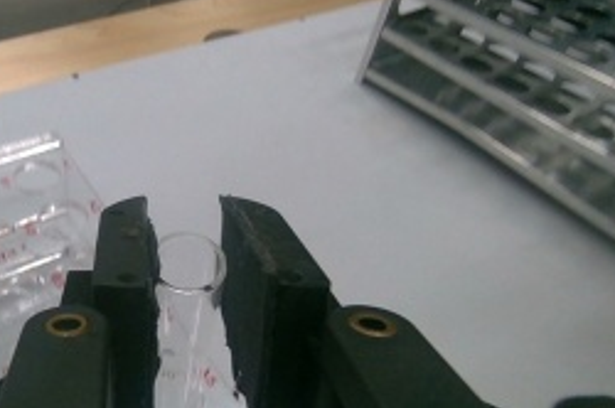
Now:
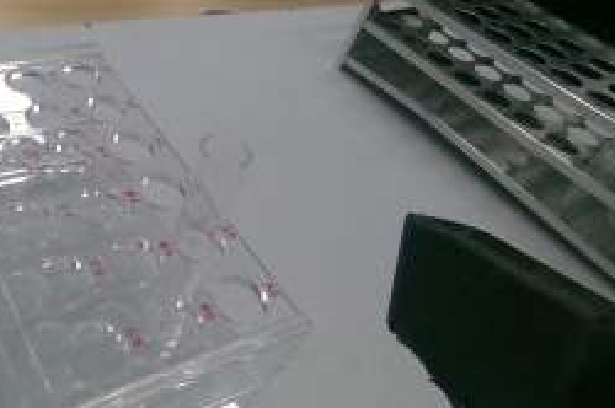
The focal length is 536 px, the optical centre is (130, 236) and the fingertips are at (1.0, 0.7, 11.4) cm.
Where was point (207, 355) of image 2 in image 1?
out of view
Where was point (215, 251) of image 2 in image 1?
[194, 405]
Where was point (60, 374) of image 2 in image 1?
out of view
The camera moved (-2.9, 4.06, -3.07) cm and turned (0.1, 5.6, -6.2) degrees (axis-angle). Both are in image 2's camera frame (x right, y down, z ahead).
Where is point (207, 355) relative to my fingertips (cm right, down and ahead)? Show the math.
In image 1: out of view, so can't triangulate
Estimated depth ≈ 14.7 cm
Right of the camera = (x - centre x) × depth / focal length = (207 - 130) × 14.7 / 536 = 2.1 cm
Down from the camera = (y - centre y) × depth / focal length = (355 - 236) × 14.7 / 536 = 3.3 cm
Offset = (right, down, depth) - fingertips = (2.1, 3.3, 14.7) - (1.0, 0.7, 11.4) = (1.1, 2.6, 3.3) cm
Would closing now pinch that exact spot? no
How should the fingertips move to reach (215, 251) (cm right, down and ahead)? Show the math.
In image 1: (194, 405)
Lens distortion: small
Corrected for the turn = (194, 405) rotated by (-0.1, -5.6, 6.2) degrees = (123, 408)
Parallax in y = 408 - 251 = 157 px
Pixels from centre = 408 - 236 = 172 px
Depth = (focal length × move down - pixels from centre × move ahead) / parallax = (536 × 4.06 - 172 × (-3.07)) / 157 = (2176.16 - (-528.04)) / 157 = 2704.2 / 157 = 17.2 cm
Right of the camera = (x - centre x) × depth / focal length = (215 - 130) × 17.2 / 536 = 2.7 cm
Down from the camera = (y - centre y) × depth / focal length = (251 - 236) × 17.2 / 536 = 0.5 cm
Offset = (right, down, depth) - fingertips = (2.7, 0.5, 17.2) - (1.0, 0.7, 11.4) = (1.7, -0.2, 5.8) cm
Would closing now pinch that exact spot? no
